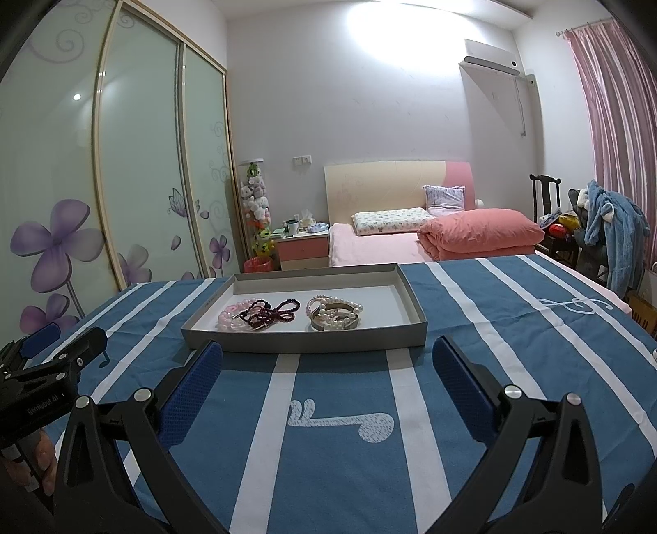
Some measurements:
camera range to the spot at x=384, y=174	218.6 cm.
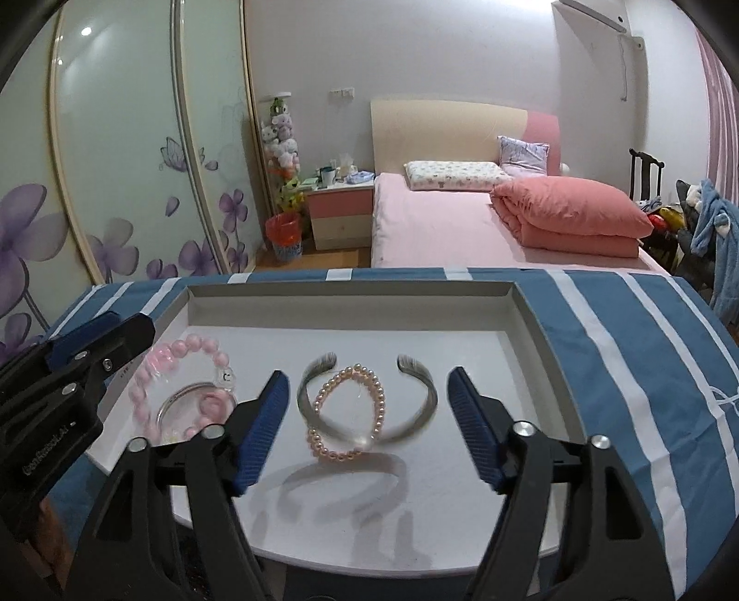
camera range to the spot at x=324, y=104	169.7 cm.
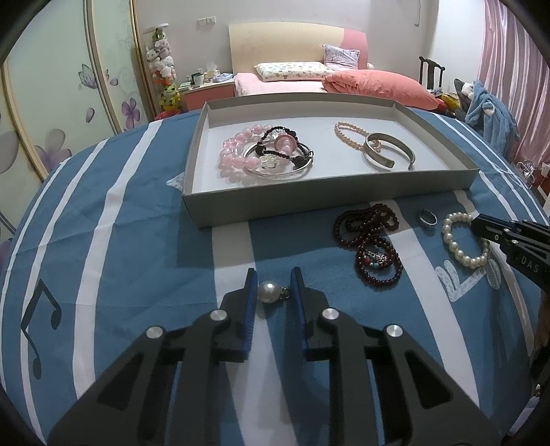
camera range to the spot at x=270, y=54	155.1 cm.
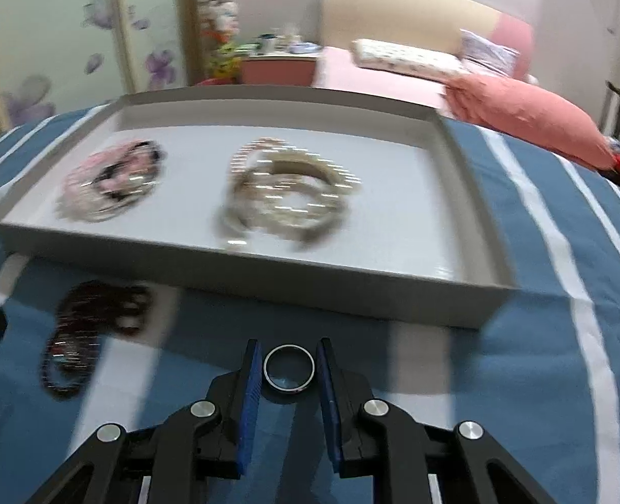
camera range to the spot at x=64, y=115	34.9 cm.
